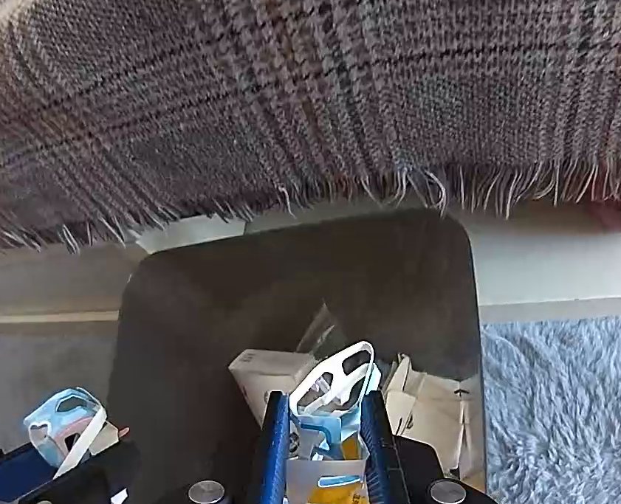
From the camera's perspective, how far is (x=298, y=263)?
0.221 m

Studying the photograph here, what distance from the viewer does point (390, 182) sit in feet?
0.691

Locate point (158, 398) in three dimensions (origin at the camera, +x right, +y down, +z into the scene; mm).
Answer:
(-85, 80, 233)

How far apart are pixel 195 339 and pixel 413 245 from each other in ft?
0.383

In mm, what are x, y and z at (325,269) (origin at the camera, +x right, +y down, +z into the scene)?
(7, 8, 215)

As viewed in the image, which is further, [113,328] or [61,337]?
[61,337]

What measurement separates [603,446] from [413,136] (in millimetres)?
326

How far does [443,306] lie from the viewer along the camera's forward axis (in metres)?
0.186

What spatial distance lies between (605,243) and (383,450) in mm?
361

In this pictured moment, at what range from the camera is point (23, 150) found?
20.4cm

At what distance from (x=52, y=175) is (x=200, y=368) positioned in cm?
13.6

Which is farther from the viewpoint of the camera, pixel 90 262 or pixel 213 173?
pixel 90 262

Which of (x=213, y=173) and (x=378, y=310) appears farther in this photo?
(x=213, y=173)

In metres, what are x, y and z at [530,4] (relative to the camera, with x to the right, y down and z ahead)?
(0.069, -0.081, 0.118)

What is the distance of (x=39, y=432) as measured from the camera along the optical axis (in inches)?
5.44

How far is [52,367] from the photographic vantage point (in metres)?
0.556

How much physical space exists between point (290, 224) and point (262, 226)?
0.053 ft

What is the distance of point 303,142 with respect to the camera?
0.193 m

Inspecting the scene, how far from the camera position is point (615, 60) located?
126 millimetres

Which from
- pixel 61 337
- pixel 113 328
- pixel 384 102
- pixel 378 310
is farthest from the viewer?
pixel 61 337

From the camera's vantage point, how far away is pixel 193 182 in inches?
8.82

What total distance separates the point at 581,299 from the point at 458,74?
27.9cm

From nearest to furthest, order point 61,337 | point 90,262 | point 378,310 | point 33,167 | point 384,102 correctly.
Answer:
point 384,102
point 378,310
point 33,167
point 90,262
point 61,337
